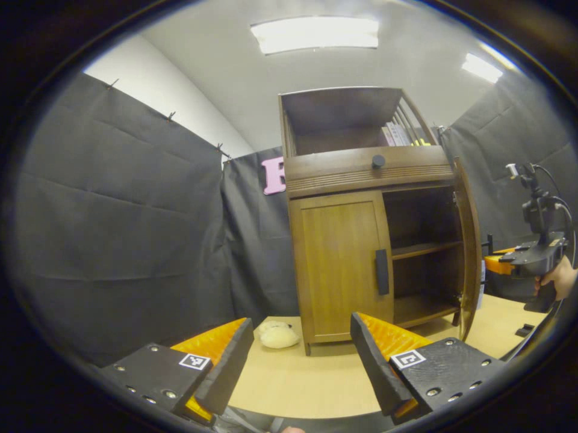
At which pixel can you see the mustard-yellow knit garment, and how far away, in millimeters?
Not in frame.

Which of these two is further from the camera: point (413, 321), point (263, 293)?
point (263, 293)

